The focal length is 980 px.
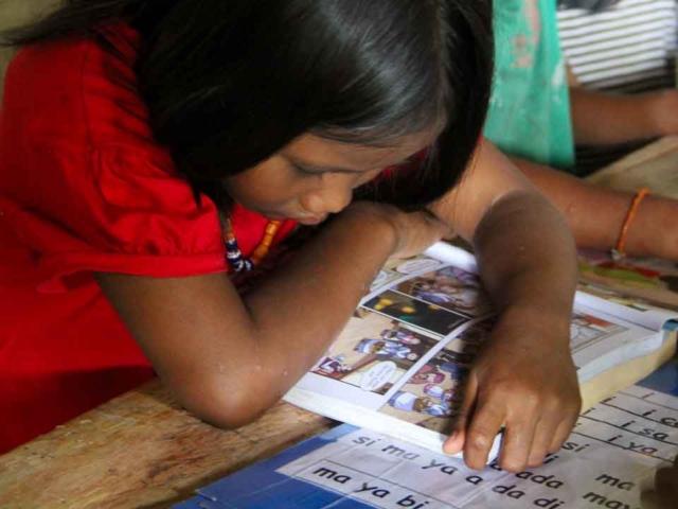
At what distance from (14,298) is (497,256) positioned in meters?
0.47

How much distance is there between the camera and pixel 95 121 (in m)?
0.76

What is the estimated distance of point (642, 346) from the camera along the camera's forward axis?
80cm

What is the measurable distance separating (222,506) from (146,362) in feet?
1.20

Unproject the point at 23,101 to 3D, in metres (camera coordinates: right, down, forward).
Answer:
(-0.26, -0.13, 0.82)

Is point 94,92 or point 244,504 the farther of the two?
point 94,92

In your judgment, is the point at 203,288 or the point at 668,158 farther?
the point at 668,158

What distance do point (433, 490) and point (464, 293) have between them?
0.90 ft

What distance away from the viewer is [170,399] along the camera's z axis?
77 cm

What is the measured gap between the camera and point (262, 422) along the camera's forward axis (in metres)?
0.75

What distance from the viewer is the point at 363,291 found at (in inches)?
33.2

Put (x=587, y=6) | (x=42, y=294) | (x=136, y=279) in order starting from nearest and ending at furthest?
(x=136, y=279)
(x=42, y=294)
(x=587, y=6)

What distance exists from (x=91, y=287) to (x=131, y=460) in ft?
0.95

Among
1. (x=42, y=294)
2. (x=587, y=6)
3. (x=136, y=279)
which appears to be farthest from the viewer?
(x=587, y=6)

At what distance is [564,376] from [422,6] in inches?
11.5

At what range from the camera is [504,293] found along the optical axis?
85 centimetres

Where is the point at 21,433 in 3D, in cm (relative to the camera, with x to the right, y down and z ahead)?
(-32, 18, 97)

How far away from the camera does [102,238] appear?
76cm

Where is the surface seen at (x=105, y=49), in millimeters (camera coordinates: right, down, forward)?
(-192, -168, 801)

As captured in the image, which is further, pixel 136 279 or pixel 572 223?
pixel 572 223

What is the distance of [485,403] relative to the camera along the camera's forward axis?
2.30ft

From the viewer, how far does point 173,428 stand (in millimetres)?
732

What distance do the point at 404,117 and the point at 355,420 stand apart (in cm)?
22
